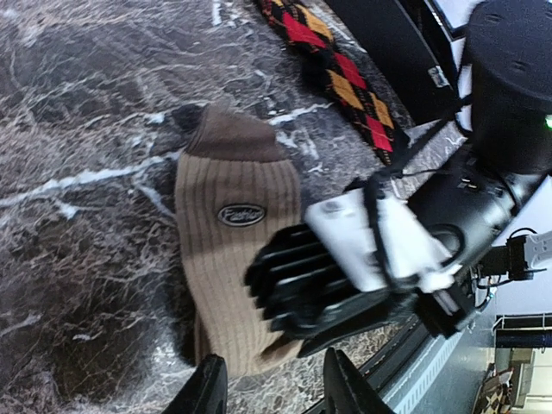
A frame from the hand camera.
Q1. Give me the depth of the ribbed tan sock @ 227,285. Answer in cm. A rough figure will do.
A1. Close to 15 centimeters.

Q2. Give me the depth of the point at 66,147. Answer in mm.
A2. Depth: 122 millimeters.

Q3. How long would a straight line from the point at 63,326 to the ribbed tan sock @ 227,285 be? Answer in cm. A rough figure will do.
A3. I'd say 9 centimeters.

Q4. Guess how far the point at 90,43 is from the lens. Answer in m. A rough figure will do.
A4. 0.13 meters from the camera.

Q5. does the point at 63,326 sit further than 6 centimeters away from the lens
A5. yes

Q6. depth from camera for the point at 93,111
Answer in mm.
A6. Its depth is about 132 millimeters.

